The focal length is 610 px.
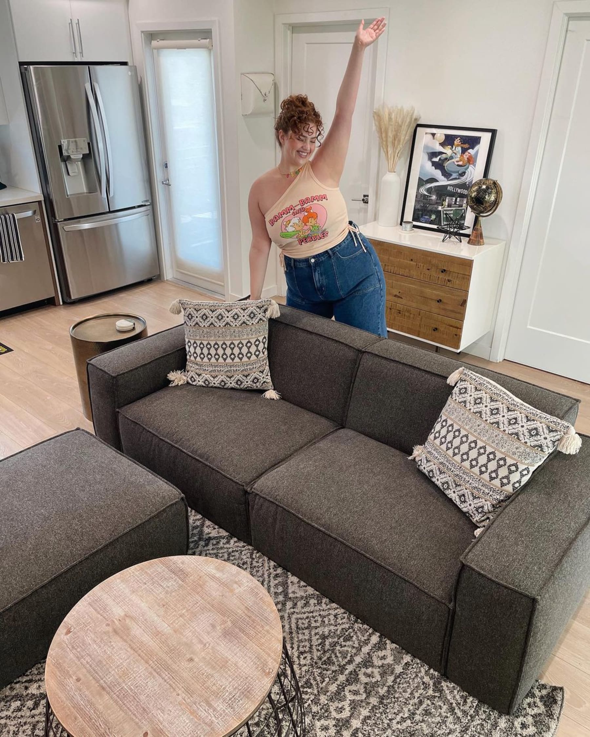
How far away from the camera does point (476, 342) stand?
13.2 ft

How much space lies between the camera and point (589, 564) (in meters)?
1.86

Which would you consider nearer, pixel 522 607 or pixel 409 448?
pixel 522 607

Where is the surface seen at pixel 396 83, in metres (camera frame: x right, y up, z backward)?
(0.64, 1.79, -3.80)

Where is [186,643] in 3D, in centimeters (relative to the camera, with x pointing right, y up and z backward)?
(-27, -67, -149)

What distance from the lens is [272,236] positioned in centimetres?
253

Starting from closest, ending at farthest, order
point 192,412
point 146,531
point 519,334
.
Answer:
point 146,531
point 192,412
point 519,334

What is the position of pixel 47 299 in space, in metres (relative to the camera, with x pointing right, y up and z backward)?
(-1.99, 0.56, -4.88)

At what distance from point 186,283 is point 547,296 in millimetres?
3018

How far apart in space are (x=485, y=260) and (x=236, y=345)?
171 cm

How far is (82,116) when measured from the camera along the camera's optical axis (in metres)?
4.39

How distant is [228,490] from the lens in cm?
222

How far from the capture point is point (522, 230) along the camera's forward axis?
11.7 ft

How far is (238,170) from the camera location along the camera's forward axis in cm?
440

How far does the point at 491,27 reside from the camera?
10.9ft

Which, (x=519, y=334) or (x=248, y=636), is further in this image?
(x=519, y=334)

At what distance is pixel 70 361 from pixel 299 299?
188cm

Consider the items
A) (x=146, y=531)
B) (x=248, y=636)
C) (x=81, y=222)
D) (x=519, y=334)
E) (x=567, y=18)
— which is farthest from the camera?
(x=81, y=222)

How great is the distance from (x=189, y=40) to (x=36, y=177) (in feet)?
4.88

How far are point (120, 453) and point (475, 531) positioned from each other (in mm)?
1314

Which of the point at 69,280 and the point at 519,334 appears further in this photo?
the point at 69,280

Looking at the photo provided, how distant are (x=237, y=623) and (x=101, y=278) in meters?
3.95

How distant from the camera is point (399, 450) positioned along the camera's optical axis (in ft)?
7.70
